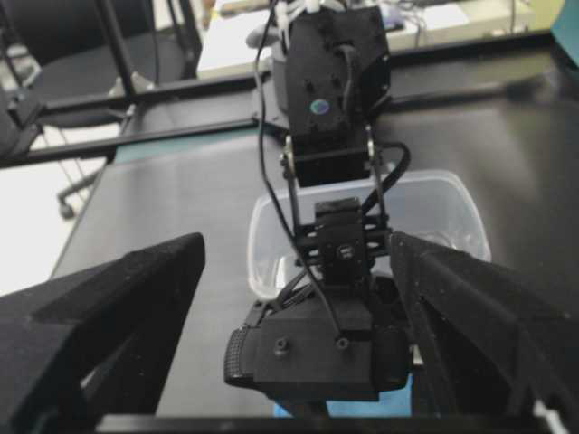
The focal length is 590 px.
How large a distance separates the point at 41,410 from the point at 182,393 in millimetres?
409

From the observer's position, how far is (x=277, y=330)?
0.28 meters

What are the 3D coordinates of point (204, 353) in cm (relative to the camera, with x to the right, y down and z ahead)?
(-6.9, 10.8, 49.7)

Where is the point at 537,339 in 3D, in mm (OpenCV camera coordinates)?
(34, 16, 80)

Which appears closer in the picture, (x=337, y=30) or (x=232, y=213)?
(x=337, y=30)

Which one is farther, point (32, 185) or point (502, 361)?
point (32, 185)

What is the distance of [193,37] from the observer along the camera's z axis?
5.923 feet

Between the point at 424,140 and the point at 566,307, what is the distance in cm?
61.4

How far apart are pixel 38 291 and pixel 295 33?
0.985 feet

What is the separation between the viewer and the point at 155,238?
627mm

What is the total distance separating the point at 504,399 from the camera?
0.376ft

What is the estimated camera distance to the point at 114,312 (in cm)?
9.9

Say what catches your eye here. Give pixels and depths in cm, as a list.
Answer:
- pale floor [31, 226]: 187.6 cm
- cluttered white desk [452, 17]: 106.4 cm
- black office chair [67, 50]: 177.6 cm

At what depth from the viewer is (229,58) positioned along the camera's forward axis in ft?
3.54

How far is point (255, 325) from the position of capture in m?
0.30

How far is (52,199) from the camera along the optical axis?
1.97 m

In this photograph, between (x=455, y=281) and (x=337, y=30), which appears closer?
(x=455, y=281)

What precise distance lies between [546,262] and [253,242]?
25.5 centimetres
